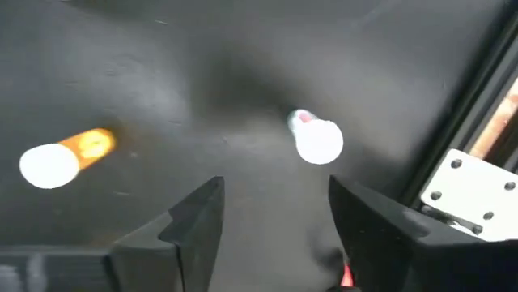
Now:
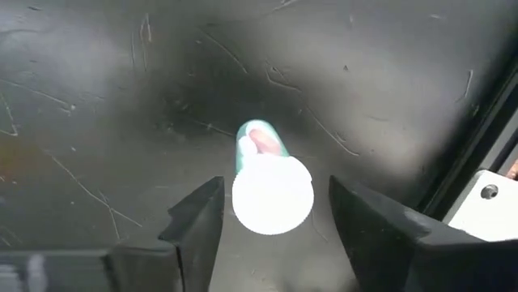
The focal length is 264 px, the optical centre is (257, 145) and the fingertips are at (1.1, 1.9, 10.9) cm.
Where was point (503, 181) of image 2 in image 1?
[467, 157]
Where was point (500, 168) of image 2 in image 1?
[464, 147]
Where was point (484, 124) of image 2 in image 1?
[455, 118]
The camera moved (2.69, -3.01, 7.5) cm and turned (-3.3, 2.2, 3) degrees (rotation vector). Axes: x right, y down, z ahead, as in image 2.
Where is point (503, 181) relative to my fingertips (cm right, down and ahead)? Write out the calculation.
In image 1: (467, 157)
Lens distortion: small
Corrected for the turn = (467, 157) rotated by (3.3, -2.2, -3) degrees = (451, 131)
Disparity in x = 451 - 503 = -52 px
Pixels from centre = 451 - 257 = 194 px
Depth = (focal length * move right - pixels from centre * move ahead) / disparity = (264 * 2.69 - 194 * 7.5) / (-52) = (710.16 - 1455) / (-52) = -744.84 / (-52) = 14.3 cm
Right of the camera: about 13.6 cm
Down from the camera: about 2.0 cm
From the fingertips = (right, down, depth) - fingertips = (13.6, 2.0, 14.3) - (1.1, 1.9, 10.9) = (12.5, 0.1, 3.4) cm
Between the fingers? no
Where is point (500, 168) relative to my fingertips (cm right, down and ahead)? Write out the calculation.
In image 1: (464, 147)
Lens distortion: small
Corrected for the turn = (464, 147) rotated by (3.3, -2.2, -3) degrees = (448, 122)
Disparity in x = 448 - 500 = -52 px
Pixels from centre = 448 - 257 = 191 px
Depth = (focal length * move right - pixels from centre * move ahead) / disparity = (264 * 2.69 - 191 * 7.5) / (-52) = (710.16 - 1432.5) / (-52) = -722.34 / (-52) = 13.9 cm
Right of the camera: about 13.0 cm
Down from the camera: about 1.2 cm
From the fingertips = (right, down, depth) - fingertips = (13.0, 1.2, 13.9) - (1.1, 1.9, 10.9) = (11.9, -0.7, 3.0) cm
Between the fingers? no
